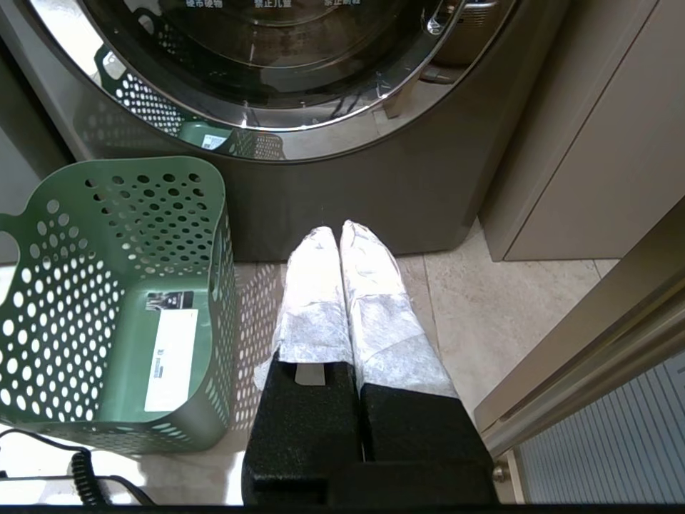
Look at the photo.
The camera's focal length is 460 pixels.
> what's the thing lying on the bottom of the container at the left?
a white paper label with a dark picture
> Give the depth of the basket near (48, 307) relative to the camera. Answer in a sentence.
Its depth is about 62.0 centimeters.
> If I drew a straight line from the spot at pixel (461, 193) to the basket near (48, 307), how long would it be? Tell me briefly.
Approximately 66.0 centimeters.
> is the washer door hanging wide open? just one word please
no
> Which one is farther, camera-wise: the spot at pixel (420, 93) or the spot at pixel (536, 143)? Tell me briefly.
Probably the spot at pixel (536, 143).
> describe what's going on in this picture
a gripper with its two fingertips wrapped in whitish tape points toward the front of a grey front-loading laundry machine. a green plastic basket with lots of holes sits on the tiled floor to the left, with a label inside it. there's a plain cabinet panel and a framed ribbed panel on the right.
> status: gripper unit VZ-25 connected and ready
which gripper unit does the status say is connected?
VZ-25
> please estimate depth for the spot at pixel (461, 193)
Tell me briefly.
About 78.4 centimeters from the camera.
